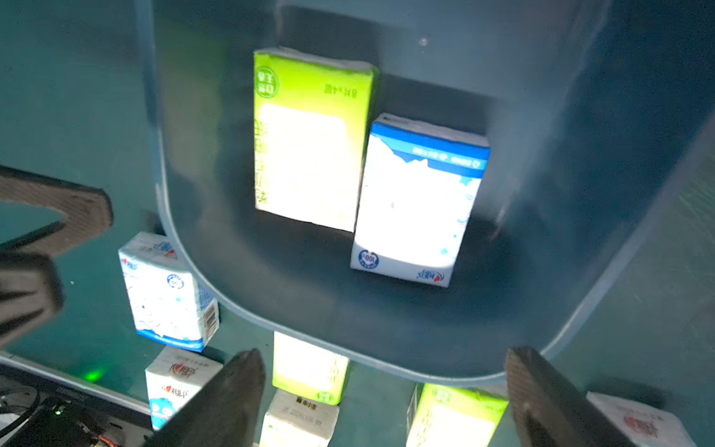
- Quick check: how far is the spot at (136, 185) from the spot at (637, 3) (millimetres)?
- 279 millimeters
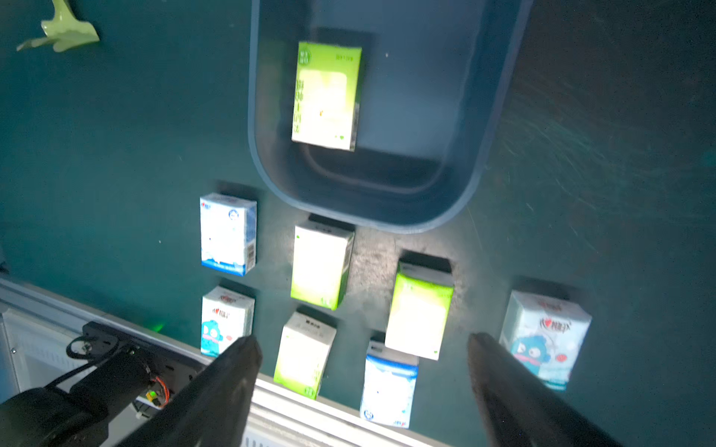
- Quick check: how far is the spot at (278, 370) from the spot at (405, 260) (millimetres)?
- 183 millimeters
